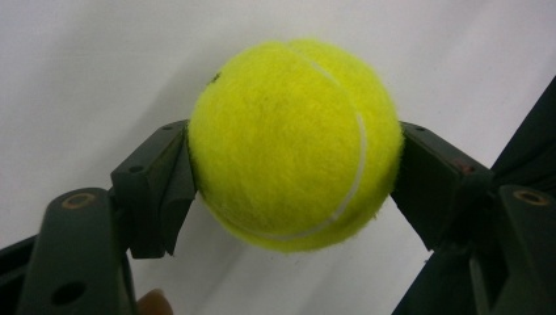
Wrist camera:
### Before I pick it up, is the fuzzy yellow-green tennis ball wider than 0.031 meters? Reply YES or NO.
YES

